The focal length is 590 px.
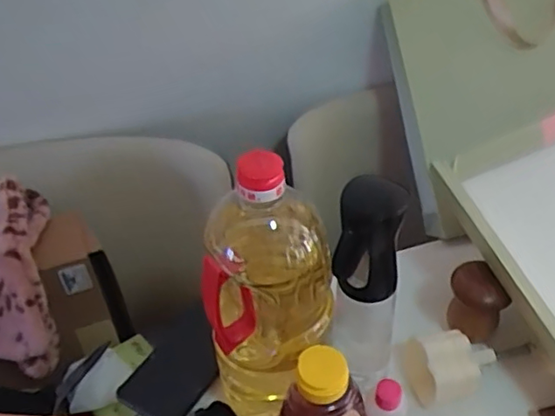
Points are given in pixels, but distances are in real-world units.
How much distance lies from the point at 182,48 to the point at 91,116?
0.30m

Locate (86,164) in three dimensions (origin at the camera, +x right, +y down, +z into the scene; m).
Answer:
(-0.280, -0.063, 0.877)

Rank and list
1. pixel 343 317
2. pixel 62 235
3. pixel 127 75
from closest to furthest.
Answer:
pixel 343 317, pixel 62 235, pixel 127 75

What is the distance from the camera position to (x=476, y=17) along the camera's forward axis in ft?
2.44

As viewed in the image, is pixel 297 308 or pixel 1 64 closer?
pixel 297 308

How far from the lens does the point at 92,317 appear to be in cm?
75.1

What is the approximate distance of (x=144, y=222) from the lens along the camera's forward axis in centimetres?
92.5

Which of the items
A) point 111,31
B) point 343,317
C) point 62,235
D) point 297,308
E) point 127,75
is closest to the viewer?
point 297,308

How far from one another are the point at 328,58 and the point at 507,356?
1.603 ft

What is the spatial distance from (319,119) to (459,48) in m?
0.21

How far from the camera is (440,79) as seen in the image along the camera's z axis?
2.473 feet

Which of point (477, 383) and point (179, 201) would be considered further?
point (179, 201)

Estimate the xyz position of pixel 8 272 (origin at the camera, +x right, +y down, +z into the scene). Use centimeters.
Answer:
(-29.7, 7.1, 66.5)

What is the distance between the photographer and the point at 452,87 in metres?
0.76

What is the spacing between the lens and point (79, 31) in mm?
857

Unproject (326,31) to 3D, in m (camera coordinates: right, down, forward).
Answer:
(0.066, -0.238, 0.799)

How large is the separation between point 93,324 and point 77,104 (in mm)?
455

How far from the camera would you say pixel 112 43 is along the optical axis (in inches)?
34.50

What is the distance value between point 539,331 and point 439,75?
1.097 feet

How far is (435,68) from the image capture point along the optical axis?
74.5 centimetres

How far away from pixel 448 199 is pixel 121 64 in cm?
55.0

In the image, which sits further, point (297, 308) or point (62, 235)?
point (62, 235)

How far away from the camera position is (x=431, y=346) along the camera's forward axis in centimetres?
57.1
